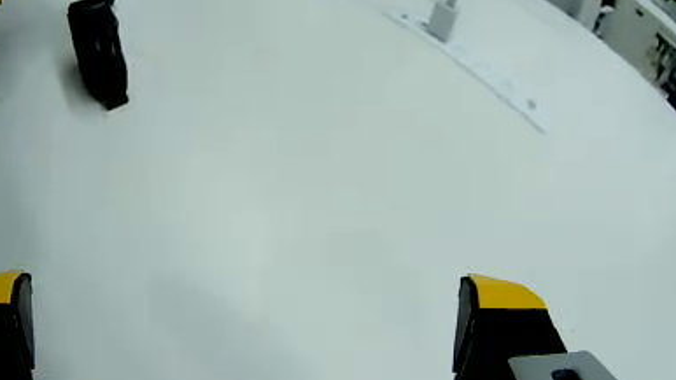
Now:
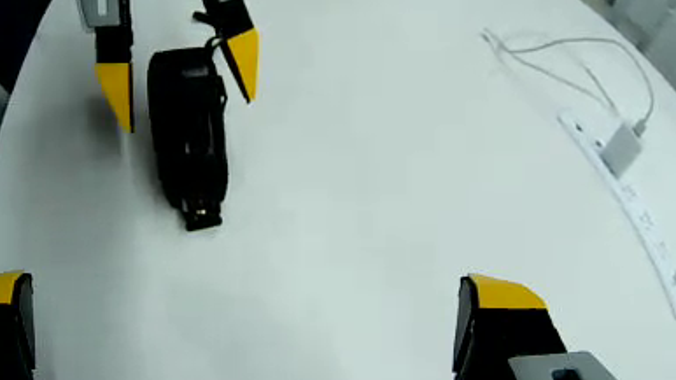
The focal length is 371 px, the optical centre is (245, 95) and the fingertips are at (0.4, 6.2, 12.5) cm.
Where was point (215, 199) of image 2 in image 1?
[126, 92]
